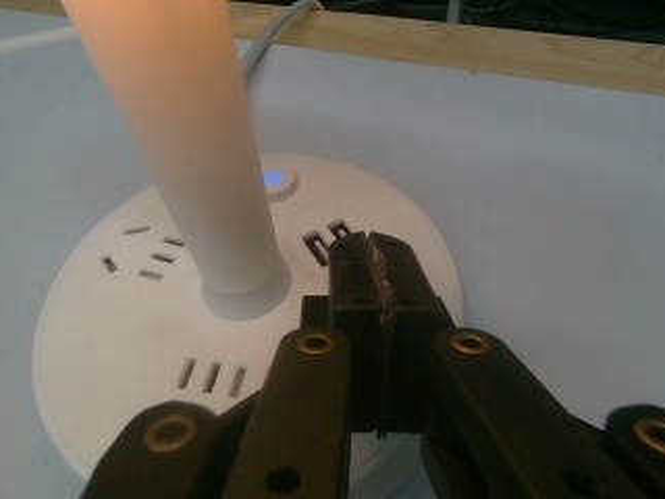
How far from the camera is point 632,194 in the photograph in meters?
0.18

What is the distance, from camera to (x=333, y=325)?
3.11 inches

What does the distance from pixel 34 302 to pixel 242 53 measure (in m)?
0.19

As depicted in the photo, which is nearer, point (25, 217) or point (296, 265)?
point (296, 265)

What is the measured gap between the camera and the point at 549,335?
143 millimetres

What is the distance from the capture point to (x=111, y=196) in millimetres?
193

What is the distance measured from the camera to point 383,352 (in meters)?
0.08

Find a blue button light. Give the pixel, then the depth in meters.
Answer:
[277,179], 0.145 meters

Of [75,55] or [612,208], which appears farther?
[75,55]

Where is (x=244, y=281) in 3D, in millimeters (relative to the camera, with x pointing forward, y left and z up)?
(108, 21, -8)

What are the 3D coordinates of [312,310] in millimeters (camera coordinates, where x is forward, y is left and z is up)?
(97, 4, -13)

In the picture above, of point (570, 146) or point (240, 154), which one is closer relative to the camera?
point (240, 154)

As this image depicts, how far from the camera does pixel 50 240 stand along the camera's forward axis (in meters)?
0.18

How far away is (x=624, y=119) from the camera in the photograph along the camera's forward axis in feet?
0.70

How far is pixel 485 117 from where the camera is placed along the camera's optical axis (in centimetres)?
21.8

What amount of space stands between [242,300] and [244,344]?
0.01m

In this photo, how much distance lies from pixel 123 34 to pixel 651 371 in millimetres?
158

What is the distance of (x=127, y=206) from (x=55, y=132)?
0.12 m
